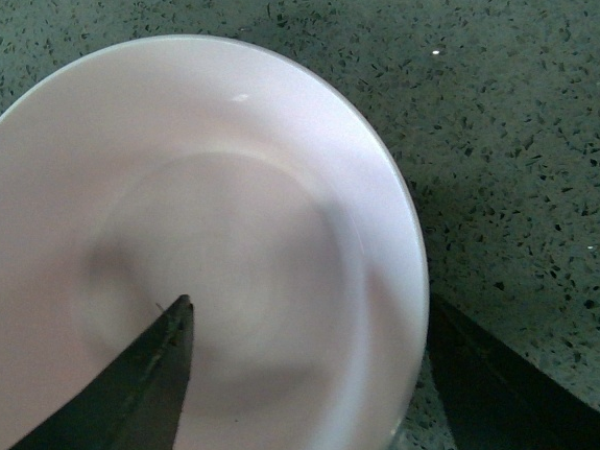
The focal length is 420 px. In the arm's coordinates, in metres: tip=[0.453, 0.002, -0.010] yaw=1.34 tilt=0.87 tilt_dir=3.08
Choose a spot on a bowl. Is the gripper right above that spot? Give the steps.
Bowl: at (169, 167)
Where the gripper would land: (313, 315)
Error right in the picture ≈ -0.046 m
Error up in the picture ≈ 0.047 m
Picture right, in the arm's axes = (cos(yaw), sin(yaw)) = (cos(1.34), sin(1.34)) = (0.229, 0.973)
Picture up, in the arm's axes = (-sin(yaw), cos(yaw)) = (-0.973, 0.229)
Move = error right × picture right + error up × picture up = -0.046 × (0.229, 0.973) + 0.047 × (-0.973, 0.229) = (-0.056, -0.034) m
Goal = tip + move = (0.453, 0.002) + (-0.056, -0.034) = (0.397, -0.032) m
Length of the move = √((-0.056)² + (-0.034)²) = 0.066 m
Lined up (within 0.02 m)? 0.066 ≥ 0.02, so no
